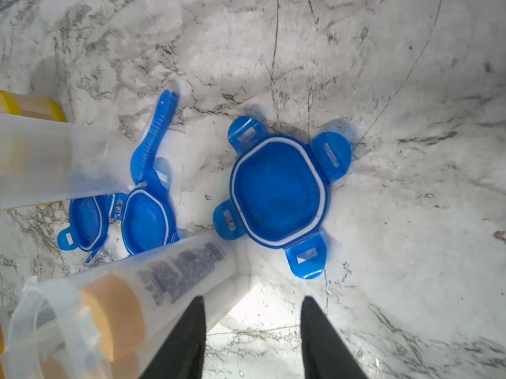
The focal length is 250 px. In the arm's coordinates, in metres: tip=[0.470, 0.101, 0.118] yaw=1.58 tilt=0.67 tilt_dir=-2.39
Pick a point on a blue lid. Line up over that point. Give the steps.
Blue lid: at (278, 191)
Spot straight below the gripper: (322, 245)
Gap right in the image ≈ -0.038 m
Gap up in the image ≈ 0.036 m
Image right, in the arm's axes = (cos(yaw), sin(yaw)) = (cos(1.58), sin(1.58)) = (-0.009, 1.000)
Image up, in the arm's axes = (-sin(yaw), cos(yaw)) = (-1.000, -0.009)
Move = gap right × image right + gap up × image up = -0.038 × (-0.009, 1.000) + 0.036 × (-1.000, -0.009) = (-0.036, -0.038) m
Goal = tip + move = (0.470, 0.101) + (-0.036, -0.038) = (0.434, 0.063) m
Length of the move = √((-0.036)² + (-0.038)²) = 0.052 m
Lined up to begin with (within 0.02 m)? 0.052 ≥ 0.02, so no
